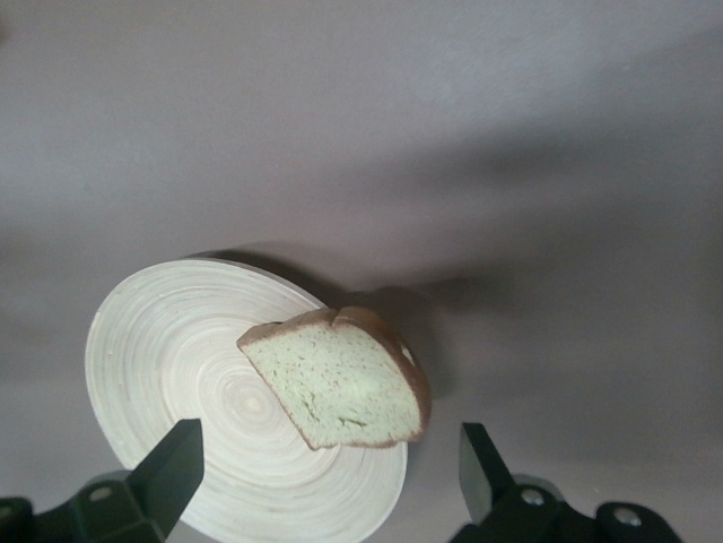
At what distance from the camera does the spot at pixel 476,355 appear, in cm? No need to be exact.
Maybe 33 cm.
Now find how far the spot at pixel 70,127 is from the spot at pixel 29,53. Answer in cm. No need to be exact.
6 cm
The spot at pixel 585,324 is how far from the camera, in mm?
About 303 mm from the camera.
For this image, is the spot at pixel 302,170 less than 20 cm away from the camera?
No.
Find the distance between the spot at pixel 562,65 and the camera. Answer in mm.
About 256 mm from the camera.
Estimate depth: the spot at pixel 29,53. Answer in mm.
354 mm from the camera.
